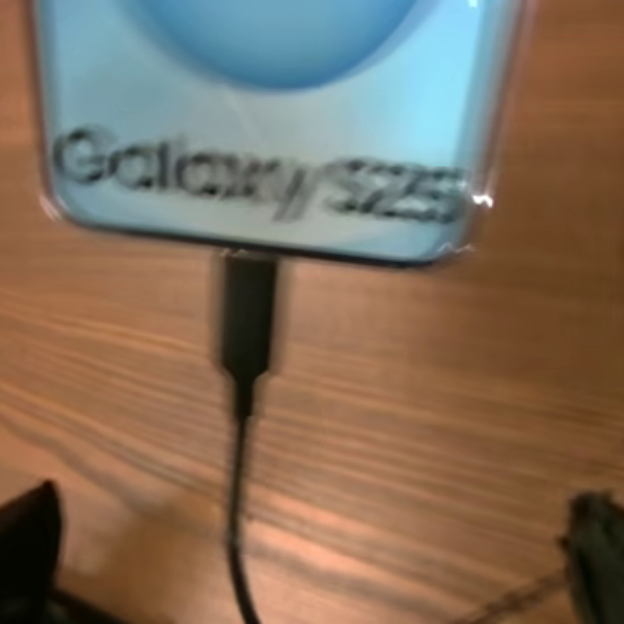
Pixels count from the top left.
how far till the fingertips are even with the phone at x=264, y=123
[centimetres] Answer in JSON.
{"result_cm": 1.8}
How far must the end effector travel sideways and vertically to aim directly at the phone at x=264, y=123 (centimetres)? Answer in JSON. Positive means right and down.
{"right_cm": -0.8, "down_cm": -6.1}
